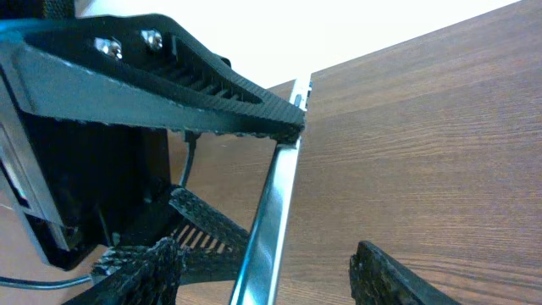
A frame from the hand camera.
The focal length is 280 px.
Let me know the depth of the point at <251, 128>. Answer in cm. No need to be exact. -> Approx. 8 centimeters.
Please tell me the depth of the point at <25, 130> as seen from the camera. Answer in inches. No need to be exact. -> Approx. 3 inches.
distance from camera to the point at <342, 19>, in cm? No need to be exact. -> Approx. 49 centimeters.
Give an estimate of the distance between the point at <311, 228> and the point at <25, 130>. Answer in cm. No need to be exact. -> Approx. 34 centimeters.
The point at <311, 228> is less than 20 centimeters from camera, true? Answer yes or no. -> No.
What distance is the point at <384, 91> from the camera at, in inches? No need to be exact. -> Approx. 18 inches.
